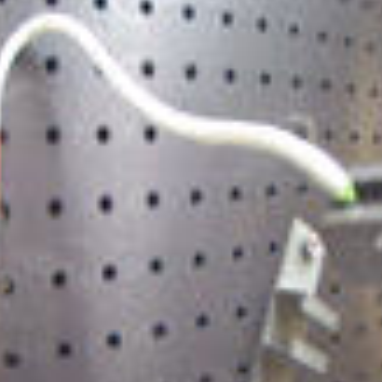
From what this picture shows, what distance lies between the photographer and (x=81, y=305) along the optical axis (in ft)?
0.737

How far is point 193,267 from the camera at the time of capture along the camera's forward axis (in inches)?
10.05

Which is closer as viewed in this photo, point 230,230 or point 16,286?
point 16,286

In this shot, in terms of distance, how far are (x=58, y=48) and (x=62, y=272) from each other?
79mm

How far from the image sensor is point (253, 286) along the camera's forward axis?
10.79 inches

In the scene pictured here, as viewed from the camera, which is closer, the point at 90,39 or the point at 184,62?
the point at 90,39

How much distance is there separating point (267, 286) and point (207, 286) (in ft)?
0.134

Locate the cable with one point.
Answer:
[169,119]

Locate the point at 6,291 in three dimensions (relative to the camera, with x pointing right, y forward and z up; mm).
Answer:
(-87, 218, -34)

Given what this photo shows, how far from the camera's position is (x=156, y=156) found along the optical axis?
247 mm

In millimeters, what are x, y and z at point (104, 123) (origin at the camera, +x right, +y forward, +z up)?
(-42, 234, 25)

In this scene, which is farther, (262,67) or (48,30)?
(262,67)

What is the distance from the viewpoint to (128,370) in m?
0.234

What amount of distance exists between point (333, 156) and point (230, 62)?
0.088 metres

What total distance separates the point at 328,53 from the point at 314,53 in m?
0.013

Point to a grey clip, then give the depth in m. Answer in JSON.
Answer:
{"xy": [291, 323], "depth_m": 0.281}

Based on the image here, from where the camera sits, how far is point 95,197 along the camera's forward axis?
0.757 feet

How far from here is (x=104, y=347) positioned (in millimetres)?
229

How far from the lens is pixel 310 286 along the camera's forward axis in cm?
28.7
